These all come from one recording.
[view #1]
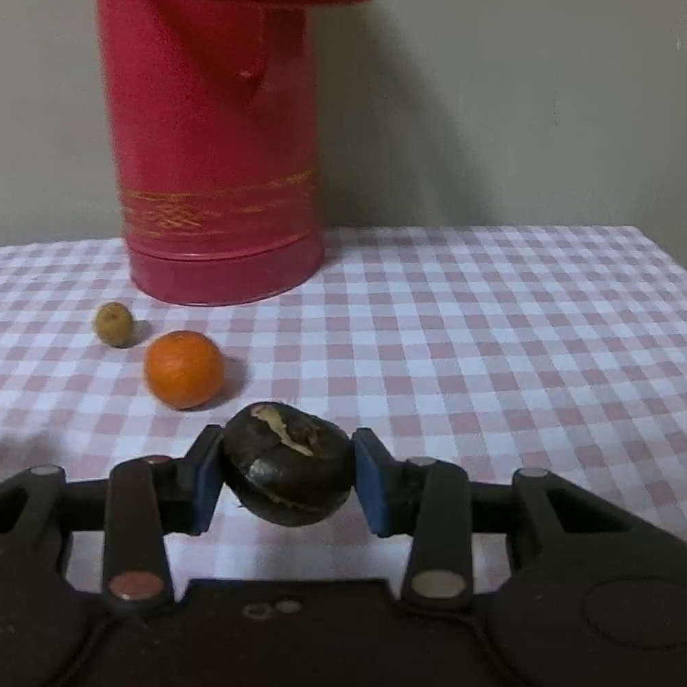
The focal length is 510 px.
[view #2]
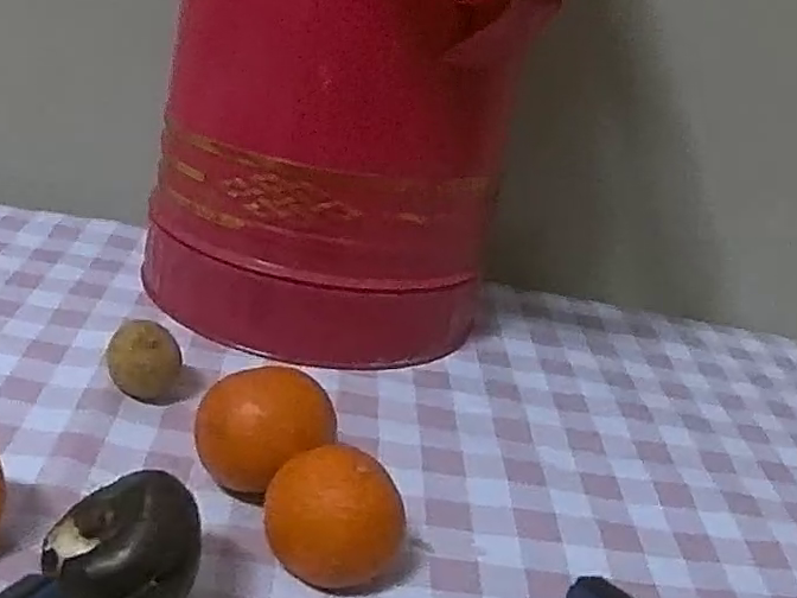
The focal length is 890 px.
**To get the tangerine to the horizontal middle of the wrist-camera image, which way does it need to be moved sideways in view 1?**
right

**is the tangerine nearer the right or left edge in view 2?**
left

